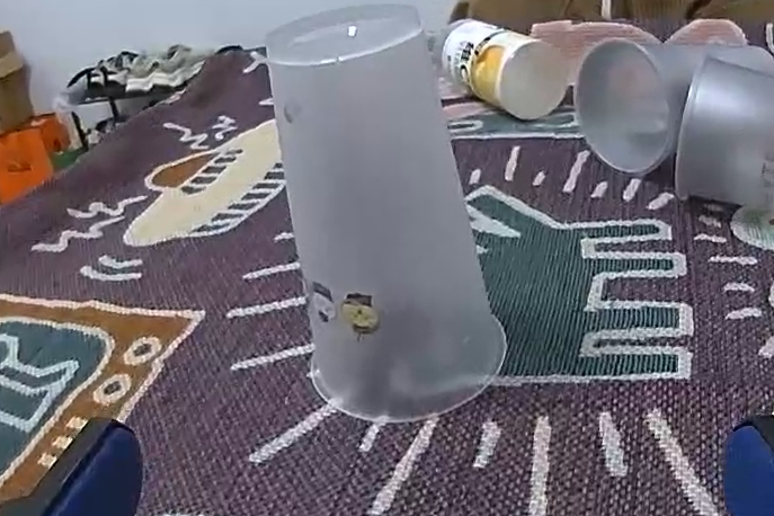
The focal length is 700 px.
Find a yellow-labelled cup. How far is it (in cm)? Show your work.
Pixel: (504, 70)
Endpoints: (489, 106), (519, 33)
Size in pixels = √((519 − 489)² + (106 − 33)²) = 79 px
Actual size ≈ 6.2 cm
Distance = focal length × actual size ÷ size in pixels = 700 × 6.2 ÷ 79 = 54.9 cm
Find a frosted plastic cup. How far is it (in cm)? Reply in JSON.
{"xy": [380, 228], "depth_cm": 24.9}
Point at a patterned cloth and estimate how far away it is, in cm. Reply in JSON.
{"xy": [645, 464], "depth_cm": 23.7}
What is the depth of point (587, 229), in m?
0.39
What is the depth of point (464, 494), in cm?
24.0
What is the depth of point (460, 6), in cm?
88.6
